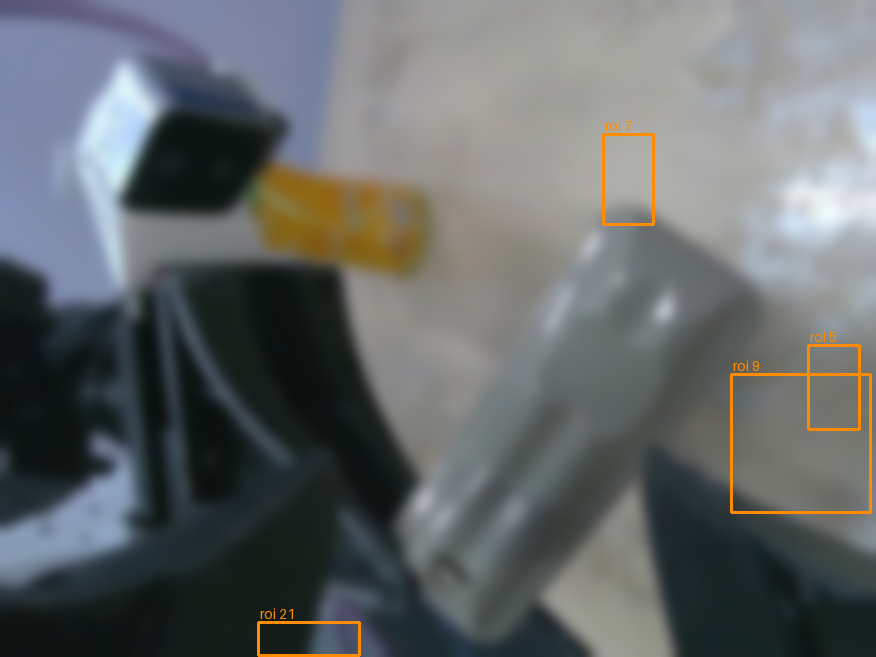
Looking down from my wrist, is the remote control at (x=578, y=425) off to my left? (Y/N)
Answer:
N
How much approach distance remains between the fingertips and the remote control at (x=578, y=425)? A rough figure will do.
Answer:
13mm
